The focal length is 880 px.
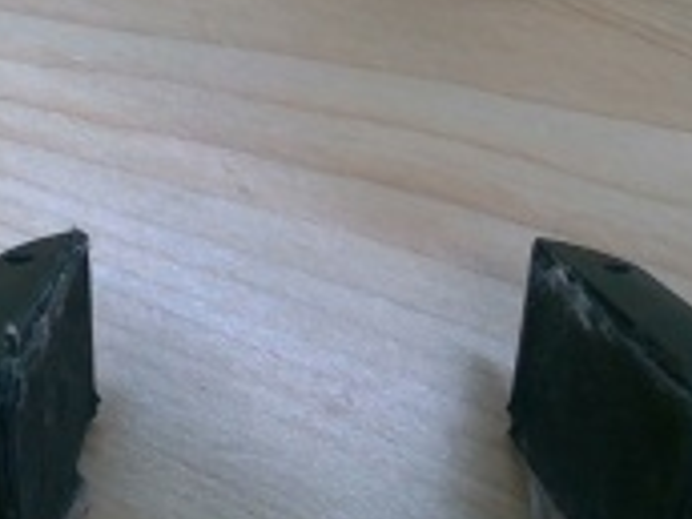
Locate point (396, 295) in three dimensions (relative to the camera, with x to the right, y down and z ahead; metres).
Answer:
(0.006, 0.005, 0.118)

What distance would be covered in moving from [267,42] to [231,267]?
0.042m

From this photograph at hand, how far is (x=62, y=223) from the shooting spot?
118mm

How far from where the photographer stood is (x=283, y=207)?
12.4 cm

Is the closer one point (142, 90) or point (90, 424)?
point (90, 424)

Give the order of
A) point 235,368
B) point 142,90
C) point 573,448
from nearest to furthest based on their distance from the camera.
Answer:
point 573,448 → point 235,368 → point 142,90

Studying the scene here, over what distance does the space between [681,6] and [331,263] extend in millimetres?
78

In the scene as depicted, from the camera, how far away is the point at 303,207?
124 mm

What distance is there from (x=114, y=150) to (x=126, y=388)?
0.037 m

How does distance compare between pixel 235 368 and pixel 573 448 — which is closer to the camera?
pixel 573 448

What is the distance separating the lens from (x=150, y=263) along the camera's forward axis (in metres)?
0.117

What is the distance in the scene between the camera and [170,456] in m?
0.104

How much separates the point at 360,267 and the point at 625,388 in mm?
48

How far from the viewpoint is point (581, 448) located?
0.085 meters

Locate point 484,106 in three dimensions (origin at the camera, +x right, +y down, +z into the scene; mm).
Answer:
(20, -23, 137)

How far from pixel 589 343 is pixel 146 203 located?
0.212 ft

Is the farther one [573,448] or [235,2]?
[235,2]

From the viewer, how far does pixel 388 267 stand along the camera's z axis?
0.395 feet

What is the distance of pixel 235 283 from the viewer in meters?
0.117

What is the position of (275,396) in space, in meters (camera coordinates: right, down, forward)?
(-0.009, 0.017, 0.109)

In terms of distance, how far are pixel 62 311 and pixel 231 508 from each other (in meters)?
0.035

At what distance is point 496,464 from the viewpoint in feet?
0.355

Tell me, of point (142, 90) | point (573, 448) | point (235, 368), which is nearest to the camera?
point (573, 448)
